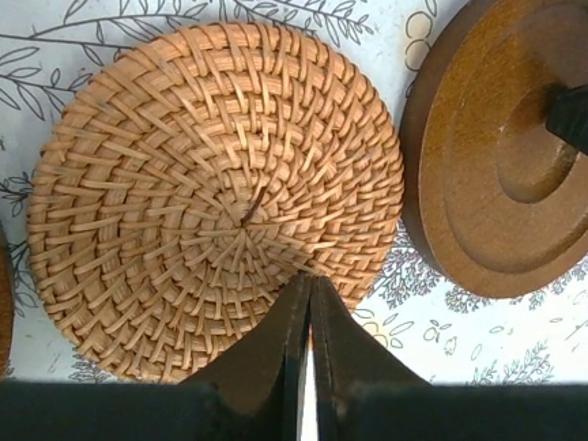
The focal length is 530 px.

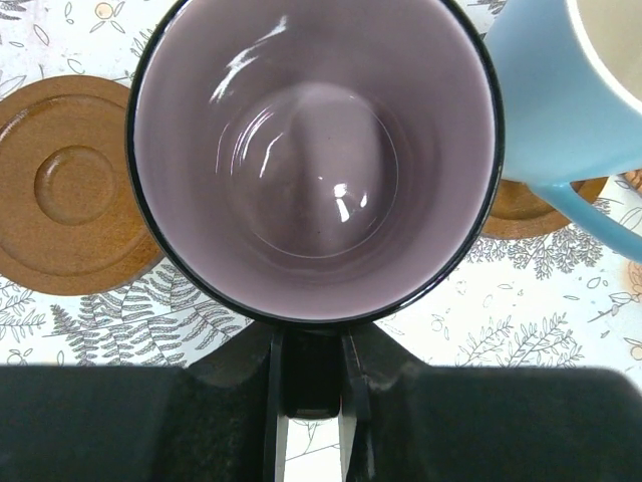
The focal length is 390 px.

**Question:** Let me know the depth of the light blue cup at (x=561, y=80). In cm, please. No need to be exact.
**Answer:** 11 cm.

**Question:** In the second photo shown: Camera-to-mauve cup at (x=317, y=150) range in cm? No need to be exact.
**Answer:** It's roughly 13 cm from the lens.

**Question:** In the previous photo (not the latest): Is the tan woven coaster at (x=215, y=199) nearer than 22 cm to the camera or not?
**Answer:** Yes

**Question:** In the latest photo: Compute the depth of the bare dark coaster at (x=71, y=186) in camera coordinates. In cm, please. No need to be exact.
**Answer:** Around 19 cm.

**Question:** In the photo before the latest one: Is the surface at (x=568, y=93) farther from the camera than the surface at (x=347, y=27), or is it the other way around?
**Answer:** The surface at (x=568, y=93) is the more distant one.

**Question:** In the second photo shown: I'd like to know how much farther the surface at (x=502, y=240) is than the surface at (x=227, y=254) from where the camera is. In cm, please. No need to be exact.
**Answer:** The gap is 10 cm.

